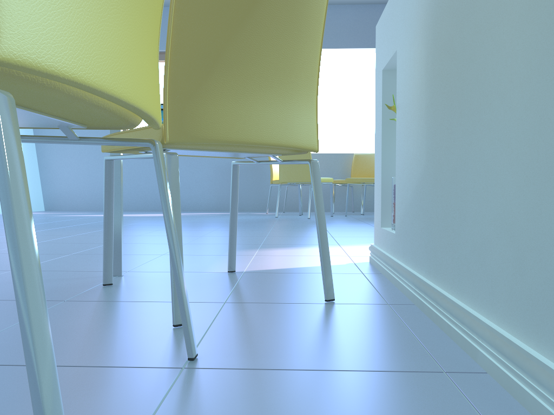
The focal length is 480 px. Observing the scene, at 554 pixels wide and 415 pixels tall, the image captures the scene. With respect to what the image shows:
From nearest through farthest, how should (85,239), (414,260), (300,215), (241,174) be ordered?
(414,260) → (85,239) → (300,215) → (241,174)

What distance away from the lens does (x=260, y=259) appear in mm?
1707

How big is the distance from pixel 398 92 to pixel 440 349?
74cm

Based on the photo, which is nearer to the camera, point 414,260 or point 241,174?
point 414,260

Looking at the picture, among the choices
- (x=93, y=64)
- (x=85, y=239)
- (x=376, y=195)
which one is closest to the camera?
(x=93, y=64)

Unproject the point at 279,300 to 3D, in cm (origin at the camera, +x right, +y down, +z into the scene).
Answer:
(1, 21, 107)

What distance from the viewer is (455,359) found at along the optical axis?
2.26ft

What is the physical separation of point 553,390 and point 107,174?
1.03 m

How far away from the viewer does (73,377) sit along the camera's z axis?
0.62m

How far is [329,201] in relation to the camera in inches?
231

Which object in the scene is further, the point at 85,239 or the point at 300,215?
the point at 300,215

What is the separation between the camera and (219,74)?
917 mm

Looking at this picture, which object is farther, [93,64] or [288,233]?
[288,233]

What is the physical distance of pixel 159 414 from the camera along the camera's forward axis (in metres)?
0.52

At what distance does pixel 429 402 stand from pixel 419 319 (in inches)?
14.7

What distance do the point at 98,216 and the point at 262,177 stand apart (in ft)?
6.63

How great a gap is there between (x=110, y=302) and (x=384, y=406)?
694 mm

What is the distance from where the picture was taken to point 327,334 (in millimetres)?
809

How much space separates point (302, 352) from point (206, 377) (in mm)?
162

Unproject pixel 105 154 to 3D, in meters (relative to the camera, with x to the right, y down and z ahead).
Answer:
(-2.13, -0.66, 5.94)

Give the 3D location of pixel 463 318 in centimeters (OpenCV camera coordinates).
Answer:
(28, 17, 73)

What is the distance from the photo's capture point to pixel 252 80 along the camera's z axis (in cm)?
96

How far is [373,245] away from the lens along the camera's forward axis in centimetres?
160
